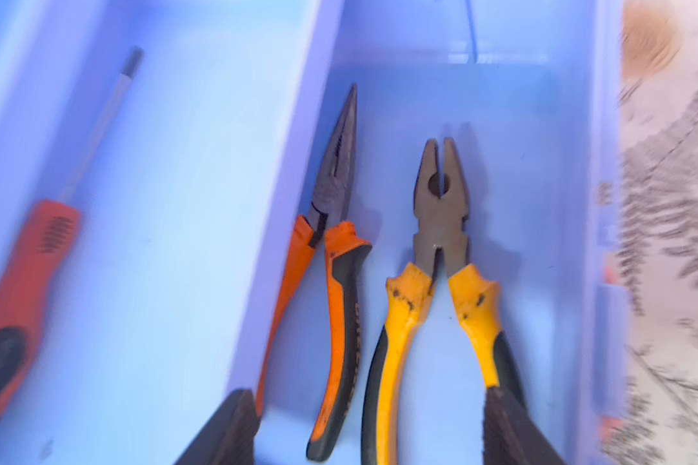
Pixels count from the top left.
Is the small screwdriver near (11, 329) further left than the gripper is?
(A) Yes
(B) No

A

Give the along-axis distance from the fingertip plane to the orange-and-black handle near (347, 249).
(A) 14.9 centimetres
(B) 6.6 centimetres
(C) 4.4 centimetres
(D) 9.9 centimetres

D

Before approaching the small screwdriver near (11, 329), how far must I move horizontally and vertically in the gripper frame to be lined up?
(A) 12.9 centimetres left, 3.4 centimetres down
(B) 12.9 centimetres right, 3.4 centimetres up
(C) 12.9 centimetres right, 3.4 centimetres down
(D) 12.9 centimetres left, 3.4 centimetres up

A

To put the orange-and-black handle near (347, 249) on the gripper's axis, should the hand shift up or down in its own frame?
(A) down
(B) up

A

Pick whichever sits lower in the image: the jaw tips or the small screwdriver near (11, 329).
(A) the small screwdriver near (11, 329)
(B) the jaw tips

B

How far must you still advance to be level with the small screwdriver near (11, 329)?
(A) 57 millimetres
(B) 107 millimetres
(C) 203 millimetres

A

